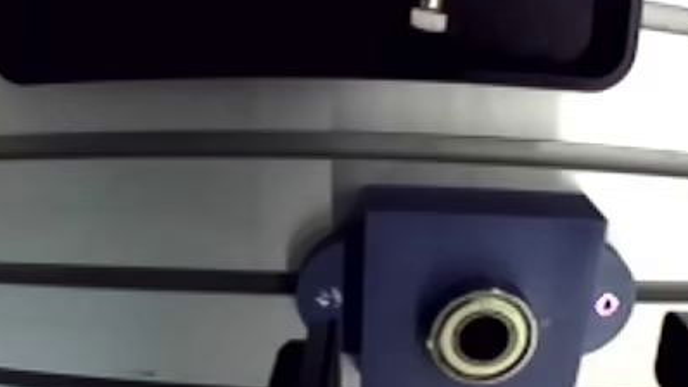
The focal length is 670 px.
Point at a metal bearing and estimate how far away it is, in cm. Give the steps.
Location: (484, 330)
Endpoints: (429, 336), (536, 336)
Span in pixels = 536 - 429 = 107 px
True span ~ 3.4 cm
Depth = focal length * true span / span in pixels = 670 * 3.4 / 107 = 21.3 cm
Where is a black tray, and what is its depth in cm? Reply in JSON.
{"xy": [137, 0], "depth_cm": 17.6}
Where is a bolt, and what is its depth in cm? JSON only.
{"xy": [427, 16], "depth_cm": 17.2}
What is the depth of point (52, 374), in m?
0.25
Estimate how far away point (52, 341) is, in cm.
23.8
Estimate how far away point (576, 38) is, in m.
0.18
